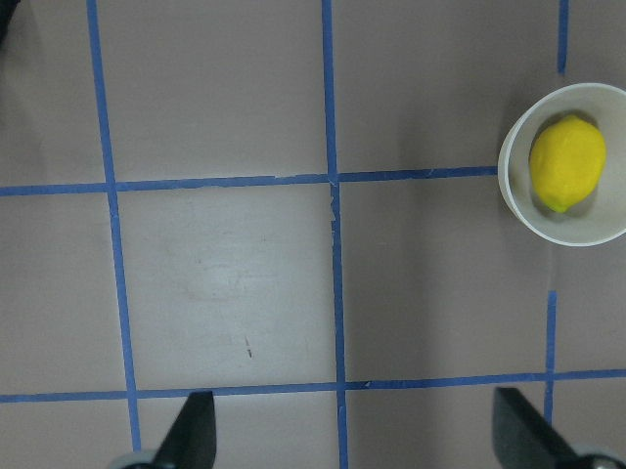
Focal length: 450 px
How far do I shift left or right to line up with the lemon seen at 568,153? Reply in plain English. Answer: It comes to 8.9 inches right.
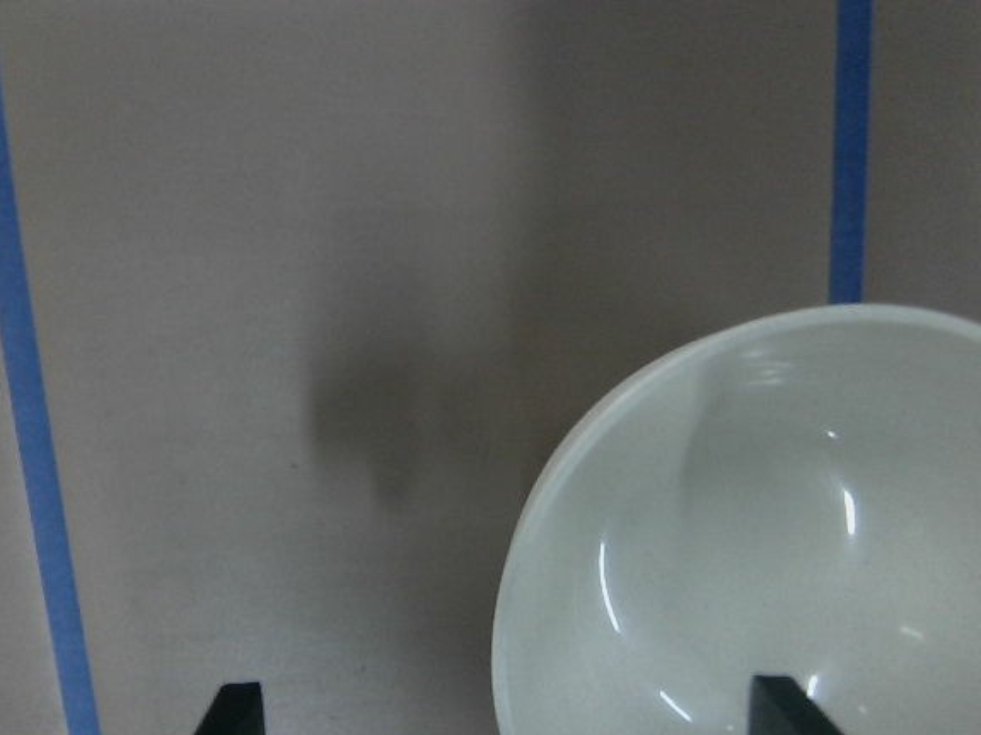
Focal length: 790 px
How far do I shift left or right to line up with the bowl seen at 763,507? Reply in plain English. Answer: It comes to 3.3 inches right.
